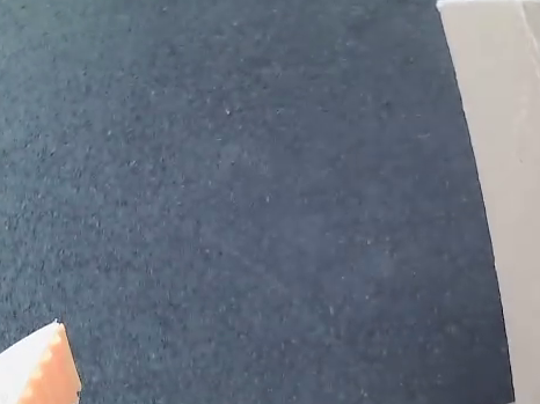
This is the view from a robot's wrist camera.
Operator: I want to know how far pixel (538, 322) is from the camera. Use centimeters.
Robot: 16.7 centimeters.
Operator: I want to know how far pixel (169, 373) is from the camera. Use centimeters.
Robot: 25.9 centimeters.
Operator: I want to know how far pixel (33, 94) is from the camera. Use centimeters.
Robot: 31.1 centimeters.
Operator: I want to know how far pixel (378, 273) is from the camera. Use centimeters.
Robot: 27.6 centimeters.
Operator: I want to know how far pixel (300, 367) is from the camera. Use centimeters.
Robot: 26.1 centimeters.
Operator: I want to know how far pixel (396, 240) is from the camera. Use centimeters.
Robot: 28.2 centimeters.
